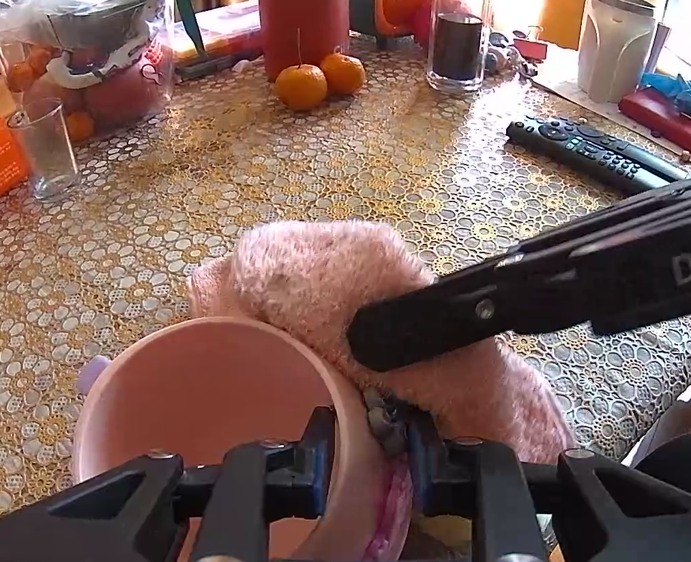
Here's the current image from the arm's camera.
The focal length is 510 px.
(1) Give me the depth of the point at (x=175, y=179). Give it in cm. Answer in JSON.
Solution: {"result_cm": 40.8}
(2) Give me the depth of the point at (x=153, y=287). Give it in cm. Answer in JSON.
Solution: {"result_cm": 31.6}
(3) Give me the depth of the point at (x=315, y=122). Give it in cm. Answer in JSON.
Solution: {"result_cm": 47.4}
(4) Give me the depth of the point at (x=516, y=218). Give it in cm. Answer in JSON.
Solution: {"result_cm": 36.4}
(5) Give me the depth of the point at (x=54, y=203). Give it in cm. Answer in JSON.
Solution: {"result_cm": 39.0}
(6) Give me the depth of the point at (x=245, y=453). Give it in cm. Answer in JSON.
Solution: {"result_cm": 9.6}
